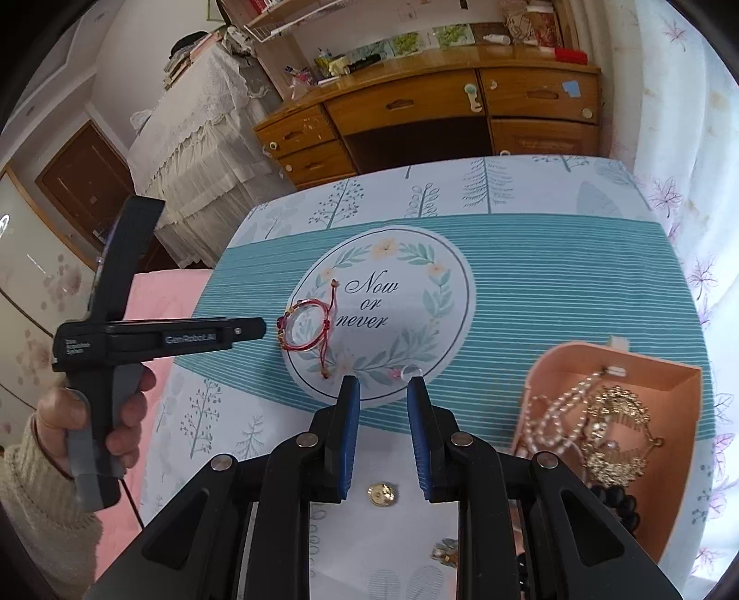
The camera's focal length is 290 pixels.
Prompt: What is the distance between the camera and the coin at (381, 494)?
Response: The depth is 6.9 in.

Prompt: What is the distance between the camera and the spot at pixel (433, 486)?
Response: The depth is 2.6 in.

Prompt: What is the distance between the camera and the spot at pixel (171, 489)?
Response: The depth is 9.6 in.

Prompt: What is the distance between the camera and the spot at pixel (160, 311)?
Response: The depth is 30.1 in.

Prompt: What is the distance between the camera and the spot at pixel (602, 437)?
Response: The depth is 5.2 in.

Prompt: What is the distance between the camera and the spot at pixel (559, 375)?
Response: The depth is 6.7 in.

